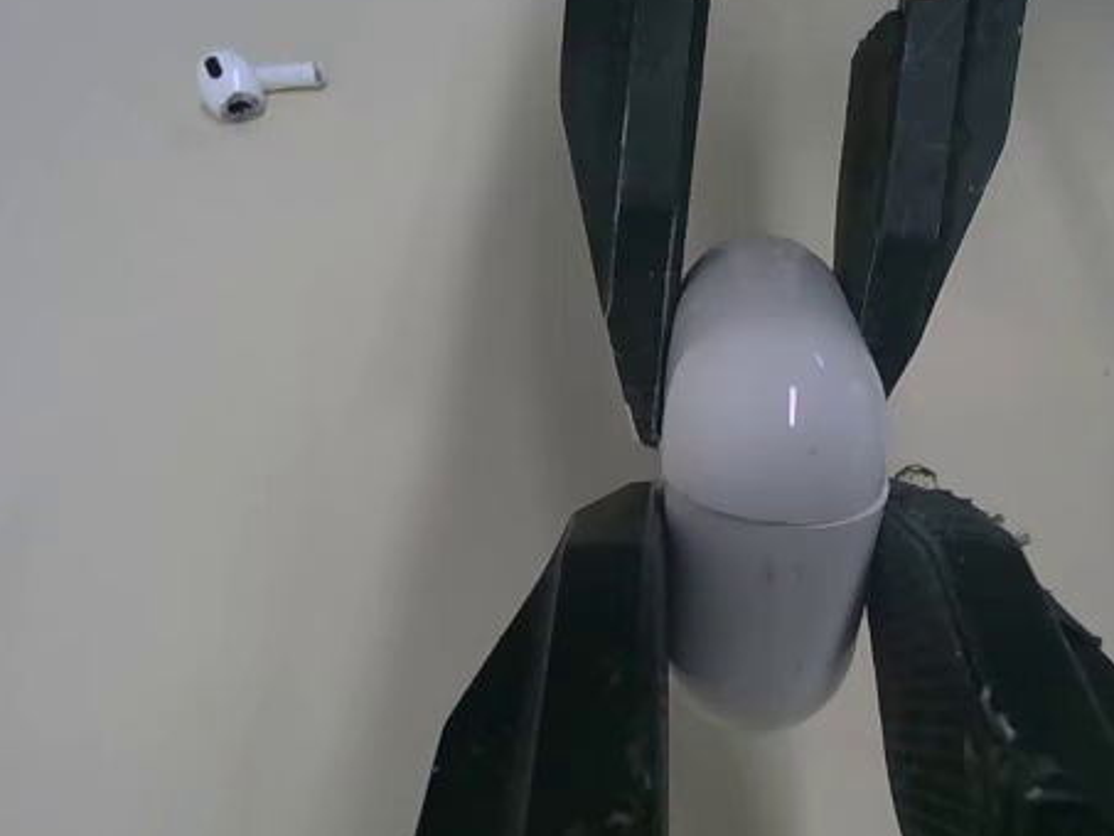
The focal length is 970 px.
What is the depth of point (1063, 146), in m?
0.252
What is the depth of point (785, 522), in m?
0.076
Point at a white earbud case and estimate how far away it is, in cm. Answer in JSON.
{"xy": [768, 436], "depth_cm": 7.7}
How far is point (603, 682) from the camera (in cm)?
6.7
